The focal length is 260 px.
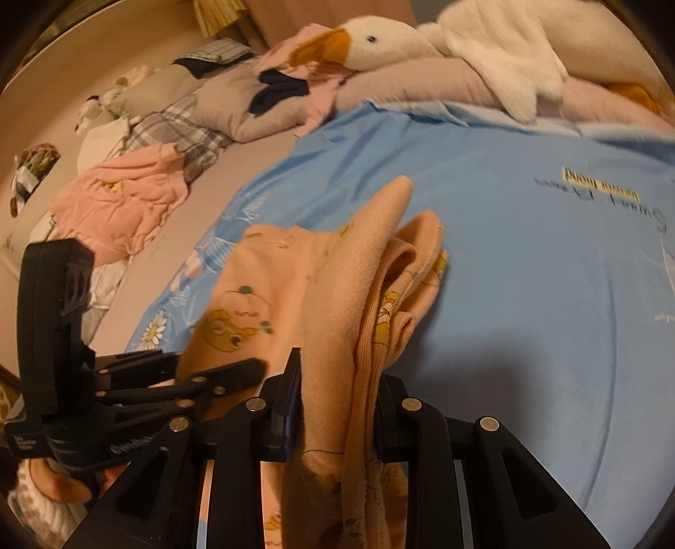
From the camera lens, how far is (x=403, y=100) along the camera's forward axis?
12.67 inches

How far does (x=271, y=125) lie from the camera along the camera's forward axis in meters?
0.51

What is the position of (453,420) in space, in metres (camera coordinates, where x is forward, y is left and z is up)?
(0.072, -0.038, -0.043)

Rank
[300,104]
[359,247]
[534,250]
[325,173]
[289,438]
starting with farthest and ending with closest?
[300,104] > [325,173] > [534,250] > [359,247] > [289,438]

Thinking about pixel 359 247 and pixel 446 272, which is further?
pixel 446 272

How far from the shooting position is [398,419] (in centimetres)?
7.3

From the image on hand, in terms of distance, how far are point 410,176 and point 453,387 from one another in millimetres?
200

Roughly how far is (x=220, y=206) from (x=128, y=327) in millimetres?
250

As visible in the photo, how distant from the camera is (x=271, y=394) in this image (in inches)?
3.33

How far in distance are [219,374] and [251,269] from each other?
0.09 meters

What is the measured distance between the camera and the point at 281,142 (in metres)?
0.47

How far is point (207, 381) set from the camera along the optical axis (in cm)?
11.9

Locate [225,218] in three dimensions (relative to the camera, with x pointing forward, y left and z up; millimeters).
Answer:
(351, 166, 107)

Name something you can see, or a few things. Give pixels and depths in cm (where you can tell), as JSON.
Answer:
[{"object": "crumpled pink garment", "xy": [122, 202], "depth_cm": 45.9}, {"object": "white plush goose", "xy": [422, 42]}, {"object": "sheet", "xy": [549, 296], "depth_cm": 12.5}]

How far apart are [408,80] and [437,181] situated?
251 mm

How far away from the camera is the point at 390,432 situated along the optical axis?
6.9 cm

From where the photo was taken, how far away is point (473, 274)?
157mm
